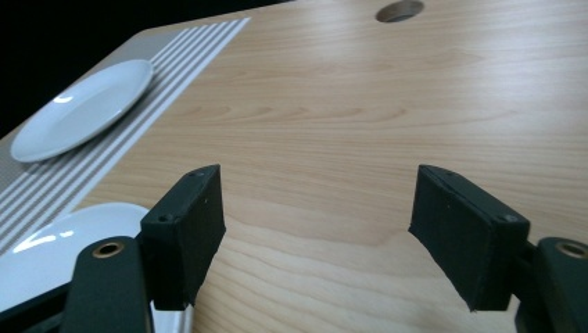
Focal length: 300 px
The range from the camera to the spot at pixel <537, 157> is 6 in.
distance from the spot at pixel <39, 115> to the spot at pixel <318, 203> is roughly 18 in
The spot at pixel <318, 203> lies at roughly 7 in from the camera.
